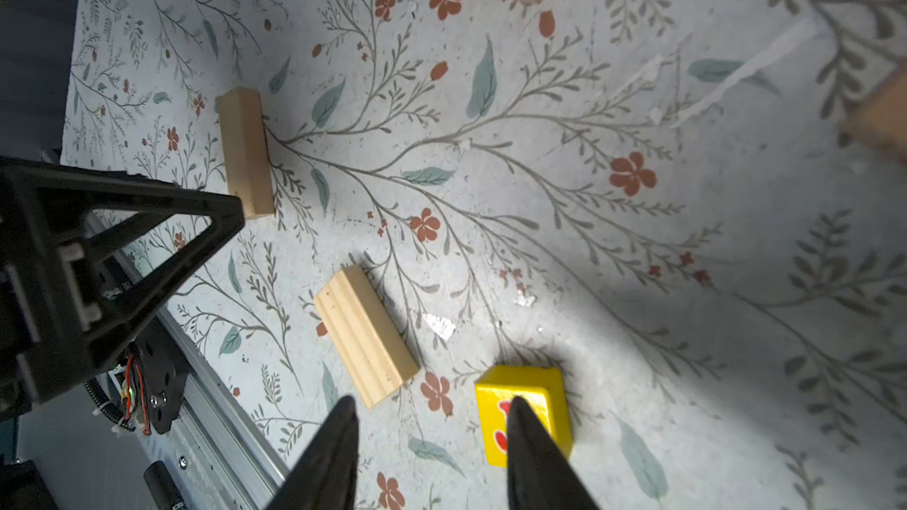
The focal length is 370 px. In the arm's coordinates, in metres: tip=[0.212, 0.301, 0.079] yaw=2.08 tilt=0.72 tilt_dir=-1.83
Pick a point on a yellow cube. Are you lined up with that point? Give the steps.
Yellow cube: pixel (504, 382)
Spot straight below the gripper: (518, 337)
Offset right in the picture ≈ 0.000 m
Offset up in the picture ≈ -0.012 m
Picture right, in the arm's axes = (cos(yaw), sin(yaw)) = (cos(2.08), sin(2.08)) = (-0.487, 0.873)
Picture up, in the arm's axes = (-sin(yaw), cos(yaw)) = (-0.873, -0.487)
Move = offset right * picture right + offset up * picture up = 0.000 * (-0.487, 0.873) + (-0.012) * (-0.873, -0.487) = (0.010, 0.006) m
Target = tip + move = (0.212, 0.301) + (0.010, 0.006) = (0.222, 0.307) m
Distance to move = sqrt(0.010^2 + 0.006^2) = 0.012 m
Lined up (within 0.02 m)? 0.012 < 0.02, so yes
